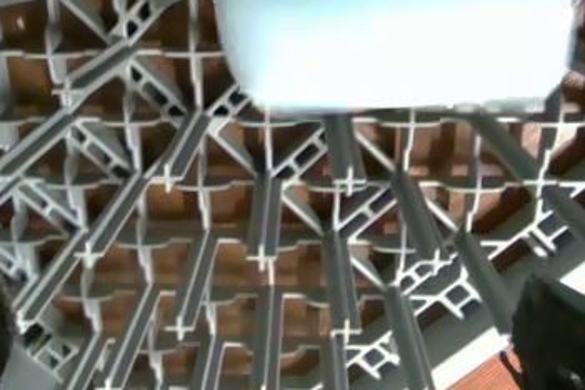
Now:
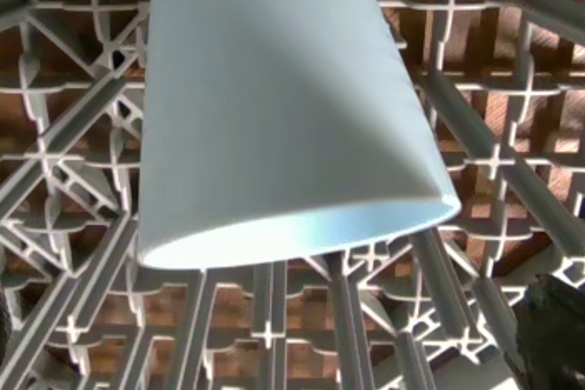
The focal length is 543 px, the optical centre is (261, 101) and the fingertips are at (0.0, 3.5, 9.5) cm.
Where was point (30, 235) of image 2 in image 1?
[50, 194]
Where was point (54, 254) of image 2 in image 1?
[71, 210]
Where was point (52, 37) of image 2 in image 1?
[74, 9]
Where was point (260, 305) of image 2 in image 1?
[256, 237]
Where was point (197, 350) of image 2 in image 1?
[198, 296]
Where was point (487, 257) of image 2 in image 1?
[466, 212]
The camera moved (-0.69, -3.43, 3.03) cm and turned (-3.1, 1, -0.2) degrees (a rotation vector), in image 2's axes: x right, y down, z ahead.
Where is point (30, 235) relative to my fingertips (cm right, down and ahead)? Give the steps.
Match in image 1: (50, 194)
Lens distortion: small
Corrected for the turn = (50, 194) rotated by (3.1, -1, 0.2) degrees = (40, 164)
Shift in y = 164 − 235 = -71 px
Pixels from centre = 164 − 101 = 63 px
Depth = (focal length × move down − pixels from centre × move ahead) ÷ shift = (543 × (-3.43) − 63 × 3.03) ÷ (-71) = (-1862.49 − 190.89) ÷ (-71) = -2053.38 ÷ (-71) = 28.9 cm
Right of the camera = (x − centre x) × depth ÷ focal length = (30 − 261) × 28.9 ÷ 543 = -12.3 cm
Down from the camera = (y − centre y) × depth ÷ focal length = (235 − 101) × 28.9 ÷ 543 = 7.1 cm
Offset = (right, down, depth) − fingertips = (-12.3, 7.1, 28.9) − (0.0, 3.5, 9.5) = (-12.3, 3.6, 19.4) cm
Would the fingertips close on that exact spot? no
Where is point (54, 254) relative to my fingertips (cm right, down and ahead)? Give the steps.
Match in image 1: (71, 210)
Lens distortion: small
Corrected for the turn = (71, 210) rotated by (3.1, -1, 0.2) degrees = (62, 180)
Shift in y = 180 − 254 = -74 px
Pixels from centre = 180 − 101 = 79 px
Depth = (focal length × move down − pixels from centre × move ahead) ÷ shift = (543 × (-3.43) − 79 × 3.03) ÷ (-74) = (-1862.49 − 239.37) ÷ (-74) = -2101.86 ÷ (-74) = 28.4 cm
Right of the camera = (x − centre x) × depth ÷ focal length = (54 − 261) × 28.4 ÷ 543 = -10.8 cm
Down from the camera = (y − centre y) × depth ÷ focal length = (254 − 101) × 28.4 ÷ 543 = 8.0 cm
Offset = (right, down, depth) − fingertips = (-10.8, 8.0, 28.4) − (0.0, 3.5, 9.5) = (-10.8, 4.5, 18.9) cm
Would the fingertips close on that exact spot? no
